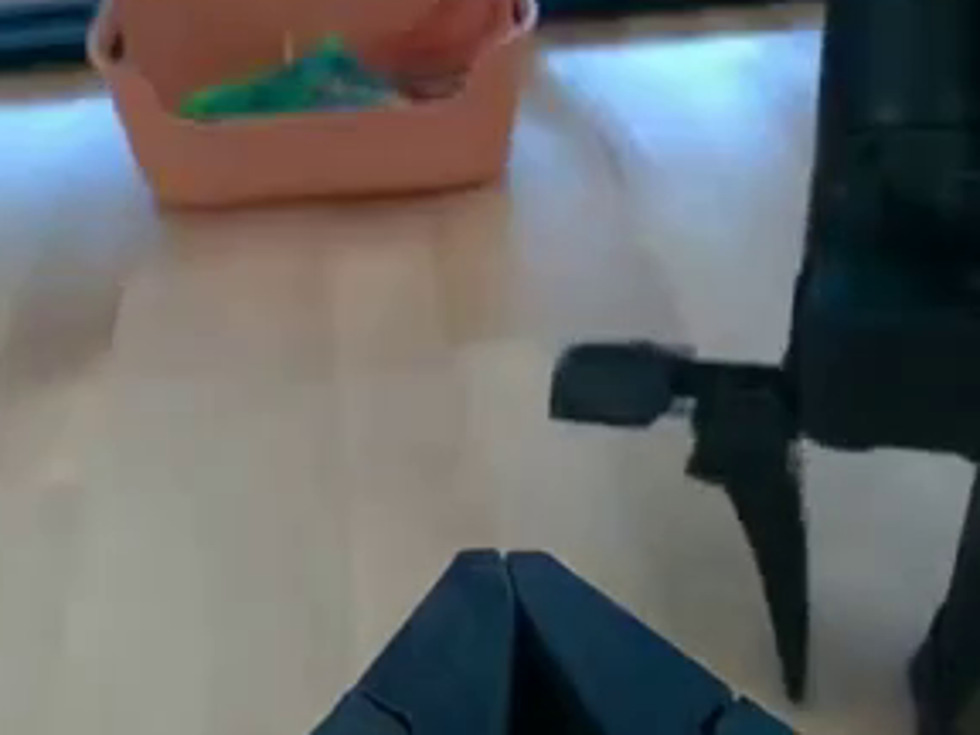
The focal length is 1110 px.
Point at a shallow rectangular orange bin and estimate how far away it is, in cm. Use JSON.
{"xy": [209, 11], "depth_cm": 59.1}
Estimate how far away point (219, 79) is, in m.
0.612
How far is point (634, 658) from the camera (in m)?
0.080
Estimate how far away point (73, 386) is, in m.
0.444
